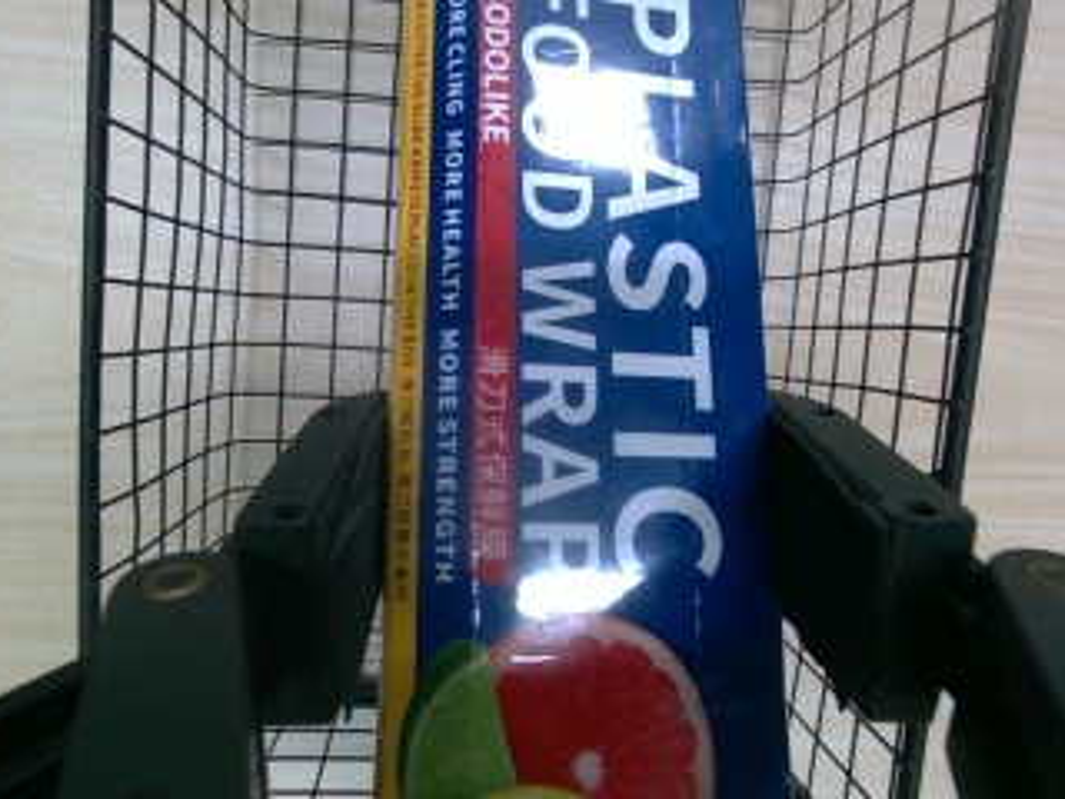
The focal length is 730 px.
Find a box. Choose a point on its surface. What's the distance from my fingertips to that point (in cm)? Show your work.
Where the fingertips would meet: pixel (564, 447), depth: about 11.4 cm
Box: pixel (584, 624), depth: about 8.3 cm
Forward = object depth - fingertip depth = 8.3 - 11.4 = -3.1 cm
Right of the fingertips: about 0.0 cm
Down from the fingertips: about 1.8 cm
Total distance = sqrt(forward^2 + right^2 + down^2) = sqrt((-3.1)^2 + 0.0^2 + 1.8^2) = 3.6 cm
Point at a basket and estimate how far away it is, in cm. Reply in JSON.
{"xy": [241, 161], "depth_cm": 18.3}
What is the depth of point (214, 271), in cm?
18.5
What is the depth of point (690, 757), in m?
0.081
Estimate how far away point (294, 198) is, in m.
0.186
